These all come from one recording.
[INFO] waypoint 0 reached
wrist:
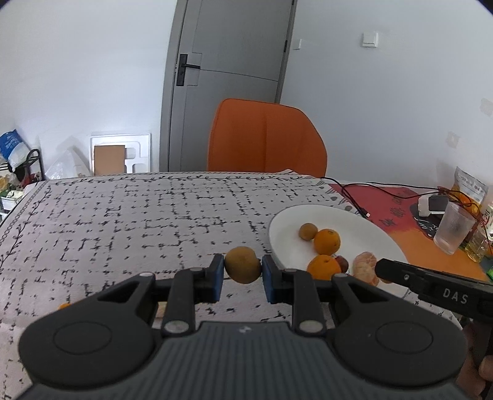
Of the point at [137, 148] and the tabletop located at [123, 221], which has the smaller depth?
tabletop located at [123, 221]

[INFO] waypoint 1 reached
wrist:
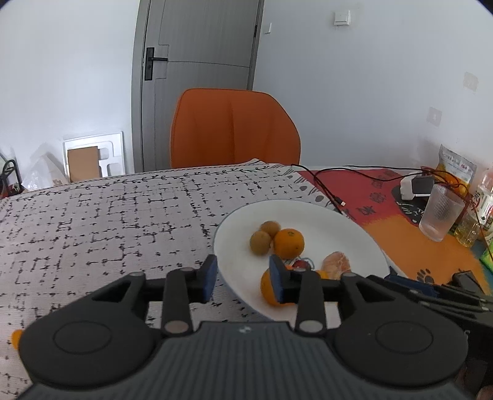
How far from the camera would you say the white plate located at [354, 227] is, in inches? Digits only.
11.3

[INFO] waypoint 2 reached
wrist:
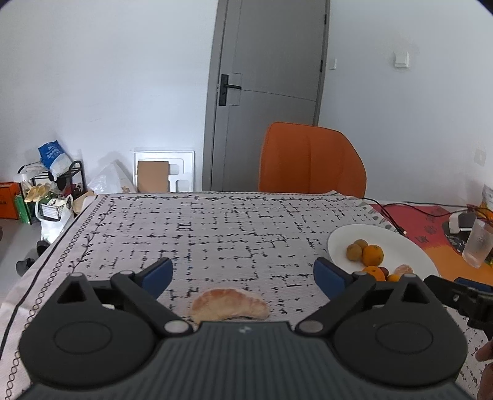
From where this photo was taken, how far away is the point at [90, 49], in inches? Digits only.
43.2

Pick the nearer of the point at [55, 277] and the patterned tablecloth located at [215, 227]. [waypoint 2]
point at [55, 277]

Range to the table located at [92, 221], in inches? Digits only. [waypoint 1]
10.9

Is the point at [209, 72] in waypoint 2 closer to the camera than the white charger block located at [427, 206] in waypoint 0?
No

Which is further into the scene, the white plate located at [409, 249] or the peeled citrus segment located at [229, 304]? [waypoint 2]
white plate

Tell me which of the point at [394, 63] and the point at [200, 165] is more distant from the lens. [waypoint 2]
point at [200, 165]

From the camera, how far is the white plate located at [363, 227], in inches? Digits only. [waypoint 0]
12.9

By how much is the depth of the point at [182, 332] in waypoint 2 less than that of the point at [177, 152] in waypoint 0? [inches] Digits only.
60.9

